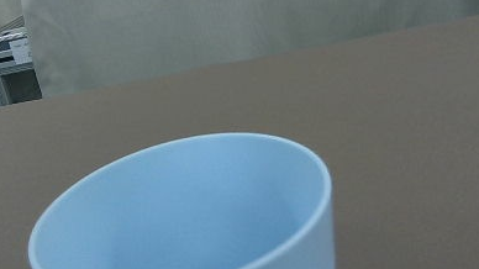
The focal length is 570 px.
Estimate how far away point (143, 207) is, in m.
0.184
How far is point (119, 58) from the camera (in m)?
1.153
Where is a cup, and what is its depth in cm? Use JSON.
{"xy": [187, 252], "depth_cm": 19.0}
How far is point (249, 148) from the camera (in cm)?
17.6
